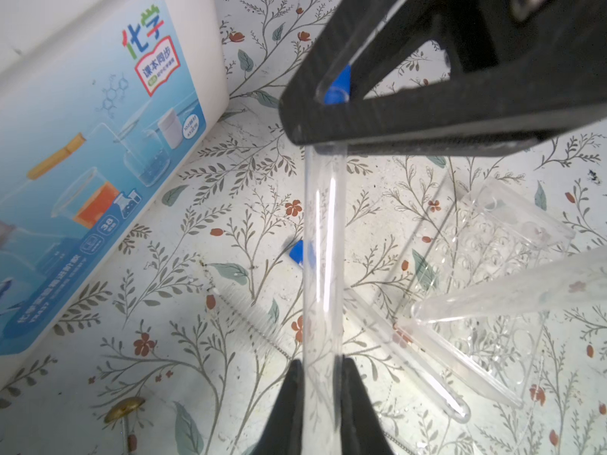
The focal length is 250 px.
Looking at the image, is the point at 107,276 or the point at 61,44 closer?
the point at 61,44

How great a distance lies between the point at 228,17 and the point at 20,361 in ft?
1.103

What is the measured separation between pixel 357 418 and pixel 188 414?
0.148m

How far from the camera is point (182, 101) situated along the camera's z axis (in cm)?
18.2

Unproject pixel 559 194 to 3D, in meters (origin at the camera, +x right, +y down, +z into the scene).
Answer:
(0.252, -0.031, 0.234)

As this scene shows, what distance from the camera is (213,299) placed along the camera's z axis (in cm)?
19.1

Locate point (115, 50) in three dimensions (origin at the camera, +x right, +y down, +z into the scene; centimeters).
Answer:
(-8.8, -7.8, 12.7)

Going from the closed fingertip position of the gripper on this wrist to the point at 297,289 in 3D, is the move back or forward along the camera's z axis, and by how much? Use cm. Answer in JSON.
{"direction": "forward", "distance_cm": 10.2}

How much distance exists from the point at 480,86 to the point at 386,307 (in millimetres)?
168

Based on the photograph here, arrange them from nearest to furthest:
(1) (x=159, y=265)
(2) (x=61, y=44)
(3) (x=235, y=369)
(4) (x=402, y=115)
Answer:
(4) (x=402, y=115) < (2) (x=61, y=44) < (3) (x=235, y=369) < (1) (x=159, y=265)

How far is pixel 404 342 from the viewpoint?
18.3cm

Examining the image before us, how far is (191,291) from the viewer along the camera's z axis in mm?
193

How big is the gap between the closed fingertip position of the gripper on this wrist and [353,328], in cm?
10.0

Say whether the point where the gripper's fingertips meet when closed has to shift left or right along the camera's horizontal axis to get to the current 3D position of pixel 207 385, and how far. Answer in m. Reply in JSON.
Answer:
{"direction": "left", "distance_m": 0.068}

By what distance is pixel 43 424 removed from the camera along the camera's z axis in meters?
0.164

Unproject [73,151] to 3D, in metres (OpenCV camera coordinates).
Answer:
(-0.110, -0.035, 0.132)

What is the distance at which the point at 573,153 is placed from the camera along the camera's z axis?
25.1cm

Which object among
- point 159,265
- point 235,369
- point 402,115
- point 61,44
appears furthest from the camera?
point 159,265

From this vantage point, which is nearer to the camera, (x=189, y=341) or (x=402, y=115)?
(x=402, y=115)

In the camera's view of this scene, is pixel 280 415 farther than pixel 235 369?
No

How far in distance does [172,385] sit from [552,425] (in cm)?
26.3

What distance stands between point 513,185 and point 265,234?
9.48 inches

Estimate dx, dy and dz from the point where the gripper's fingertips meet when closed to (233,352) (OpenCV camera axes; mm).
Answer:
(-53, 29, 86)

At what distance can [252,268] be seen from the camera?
0.200 metres

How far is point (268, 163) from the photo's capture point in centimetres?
23.2

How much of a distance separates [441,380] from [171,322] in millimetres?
195

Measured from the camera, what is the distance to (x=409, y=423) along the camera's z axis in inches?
6.59
